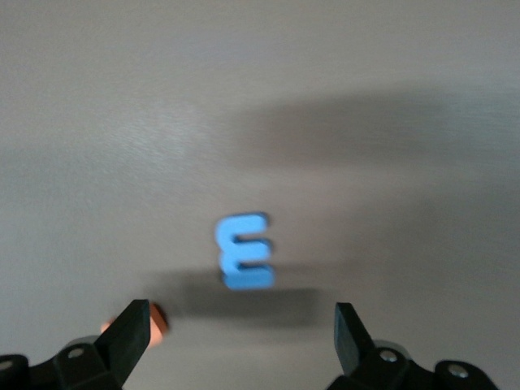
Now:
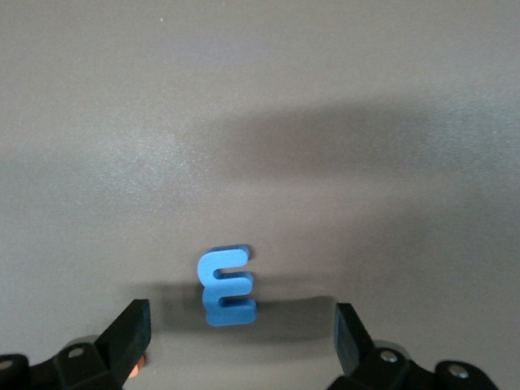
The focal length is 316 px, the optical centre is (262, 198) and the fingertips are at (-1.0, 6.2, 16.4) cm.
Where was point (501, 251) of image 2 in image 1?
[508, 238]
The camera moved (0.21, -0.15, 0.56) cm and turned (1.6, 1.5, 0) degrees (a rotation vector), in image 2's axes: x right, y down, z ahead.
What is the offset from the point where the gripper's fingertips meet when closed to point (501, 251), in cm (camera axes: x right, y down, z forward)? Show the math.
Match in image 1: (508, 238)
Lens distortion: small
With the camera's turn undone = (508, 238) rotated by (-1.6, -1.5, 0) degrees = (496, 246)
Disparity in x = 496 - 501 = -5 px, too small to triangulate
Estimated depth ≈ 14.5 cm
Right of the camera = (x - centre x) × depth / focal length = (501 - 262) × 14.5 / 316 = 11.0 cm
Down from the camera = (y - centre y) × depth / focal length = (251 - 198) × 14.5 / 316 = 2.4 cm
From the fingertips = (right, down, depth) - fingertips = (11.0, 2.4, 14.5) - (-1.0, 6.2, 16.4) = (12.0, -3.8, -1.9) cm
If I closed now, would that point be between the fingertips? no
